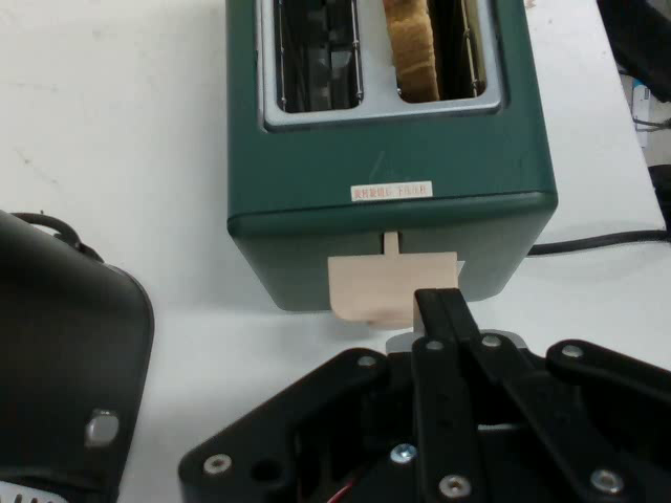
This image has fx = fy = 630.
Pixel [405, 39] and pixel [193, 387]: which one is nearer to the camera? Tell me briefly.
Pixel [405, 39], by the look of it.
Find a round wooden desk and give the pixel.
This photo doesn't show any round wooden desk.
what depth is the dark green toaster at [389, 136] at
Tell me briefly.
The camera is 0.244 m from the dark green toaster at [389, 136].
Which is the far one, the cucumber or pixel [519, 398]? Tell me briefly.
No cucumber in view, so I can't say.
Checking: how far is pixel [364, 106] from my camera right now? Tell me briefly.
The depth is 0.248 m.
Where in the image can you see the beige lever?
[383, 288]
